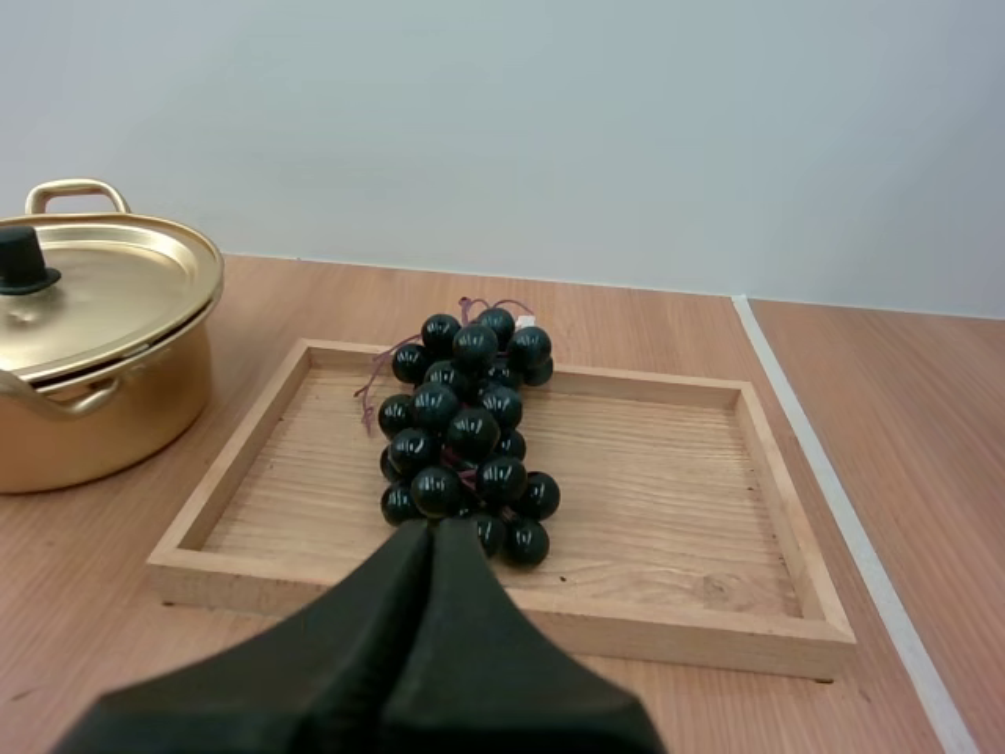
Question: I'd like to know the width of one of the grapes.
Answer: 2.0 cm

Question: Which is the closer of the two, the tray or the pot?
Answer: the tray

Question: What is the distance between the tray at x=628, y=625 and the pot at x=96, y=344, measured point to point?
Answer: 24.3 cm

